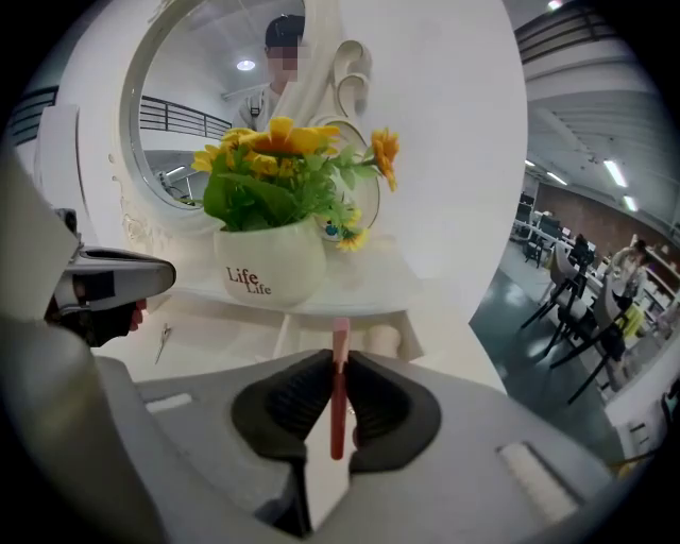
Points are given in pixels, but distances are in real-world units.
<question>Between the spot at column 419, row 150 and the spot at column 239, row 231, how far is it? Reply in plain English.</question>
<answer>distance from the spot at column 239, row 231 to the spot at column 419, row 150 is roughly 258 millimetres</answer>
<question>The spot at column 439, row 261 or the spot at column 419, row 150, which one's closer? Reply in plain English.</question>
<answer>Depth-wise, of the spot at column 419, row 150 and the spot at column 439, row 261, the nearer is the spot at column 419, row 150.</answer>
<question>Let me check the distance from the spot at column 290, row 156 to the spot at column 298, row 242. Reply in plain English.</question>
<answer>Measured point to point, the spot at column 290, row 156 and the spot at column 298, row 242 are 70 millimetres apart.</answer>
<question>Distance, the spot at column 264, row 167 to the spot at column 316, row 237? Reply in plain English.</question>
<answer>A straight line from the spot at column 264, row 167 to the spot at column 316, row 237 would be 82 millimetres long.</answer>
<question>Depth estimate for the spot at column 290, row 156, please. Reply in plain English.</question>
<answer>The photo places the spot at column 290, row 156 at a depth of 102 millimetres.</answer>
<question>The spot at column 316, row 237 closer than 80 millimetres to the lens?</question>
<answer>no</answer>
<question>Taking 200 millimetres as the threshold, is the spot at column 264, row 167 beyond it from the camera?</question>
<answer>no</answer>
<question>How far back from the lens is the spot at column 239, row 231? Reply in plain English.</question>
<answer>Looking through the camera, the spot at column 239, row 231 is about 128 millimetres away.</answer>
